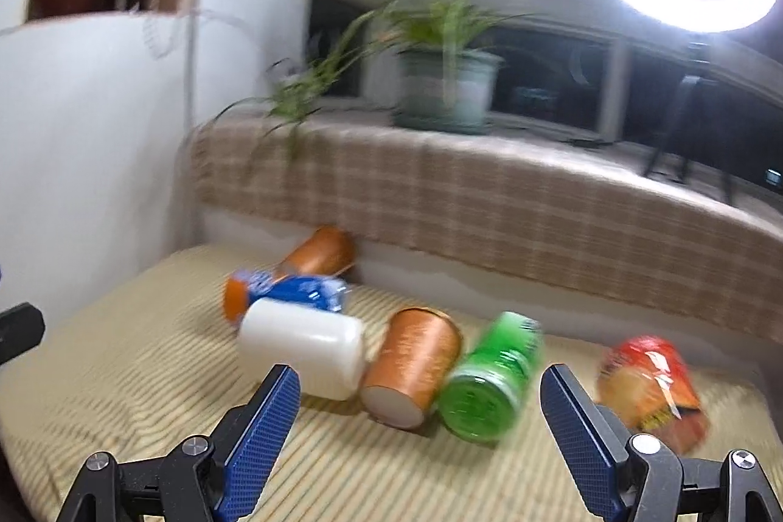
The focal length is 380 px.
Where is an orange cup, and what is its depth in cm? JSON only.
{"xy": [413, 373], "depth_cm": 26.7}
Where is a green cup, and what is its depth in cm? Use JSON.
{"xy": [489, 388], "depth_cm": 24.9}
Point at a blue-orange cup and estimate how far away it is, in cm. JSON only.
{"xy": [282, 291], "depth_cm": 33.9}
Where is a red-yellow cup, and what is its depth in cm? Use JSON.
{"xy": [650, 388], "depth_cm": 23.0}
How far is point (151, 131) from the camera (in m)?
0.44
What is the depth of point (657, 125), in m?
0.88
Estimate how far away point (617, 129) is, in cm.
91.9
